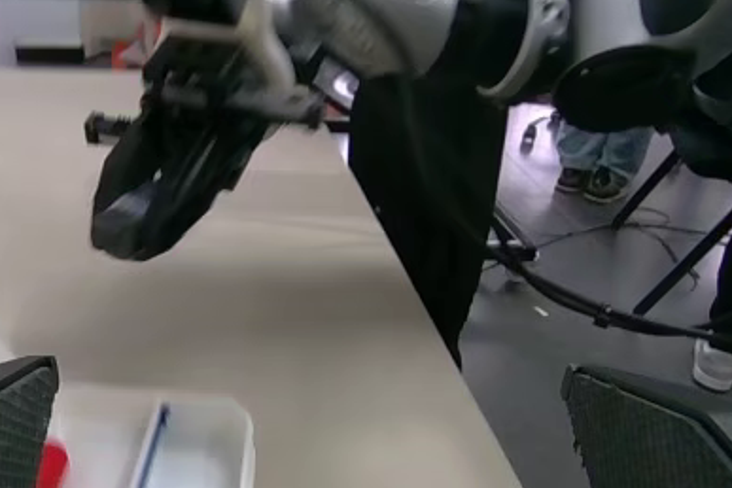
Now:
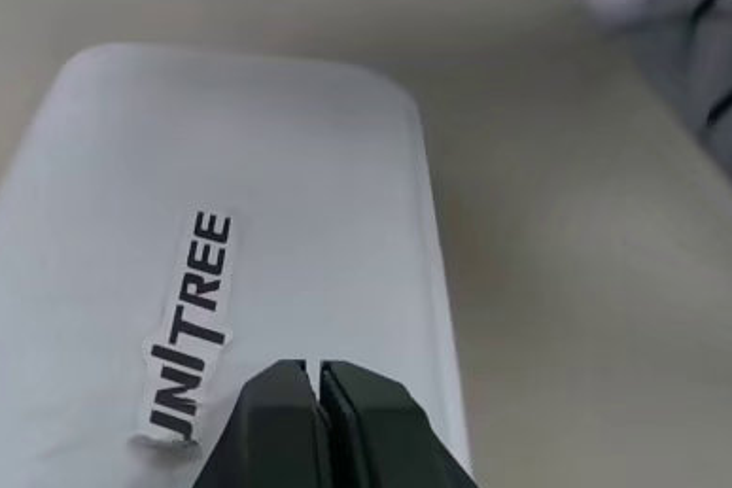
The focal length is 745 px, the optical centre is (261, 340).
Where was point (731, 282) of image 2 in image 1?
out of view
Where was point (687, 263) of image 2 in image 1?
[450, 480]
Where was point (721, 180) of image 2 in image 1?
[489, 418]
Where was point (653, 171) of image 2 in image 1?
[442, 412]
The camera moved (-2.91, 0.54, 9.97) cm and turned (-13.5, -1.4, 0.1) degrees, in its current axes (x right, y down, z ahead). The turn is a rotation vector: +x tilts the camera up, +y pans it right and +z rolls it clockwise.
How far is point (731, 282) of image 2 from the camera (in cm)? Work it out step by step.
Same point in image 1: out of view, so can't triangulate
Estimated depth ≈ 18.2 cm
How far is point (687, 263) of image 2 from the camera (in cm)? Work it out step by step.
Same point in image 1: (450, 480)
Lens distortion: small
Corrected for the turn = (450, 480) rotated by (13.5, 1.4, -0.1) degrees = (466, 303)
Parallax in x = 466 − 687 = -221 px
Pixels from centre = 466 − 261 = 205 px
Depth = (focal length × move right − pixels from centre × move ahead) ÷ parallax = (745 × (-2.91) − 205 × 9.97) ÷ (-221) = (-2167.95 − 2043.85) ÷ (-221) = -4211.8 ÷ (-221) = 19.1 cm
